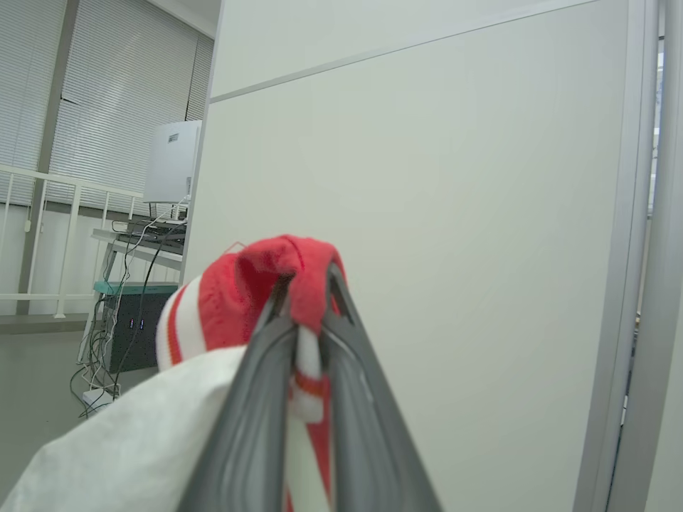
### Camera-to-surface at (x=472, y=29) range? Report lengths in cm.
Approx. 62.5 cm

### Do you think the surface at (x=48, y=384) or the surface at (x=486, y=42) is closer to the camera?
The surface at (x=486, y=42)

### Please tell me the depth of the surface at (x=522, y=242) as seen from the camera. Report lengths in cm.
Approx. 55.1 cm

### For this photo, is the surface at (x=5, y=75) or the surface at (x=577, y=360) closer to the camera?
The surface at (x=577, y=360)

### What's the z-distance of the surface at (x=656, y=285) from the camera? Report lengths in cm.
Approx. 44.9 cm

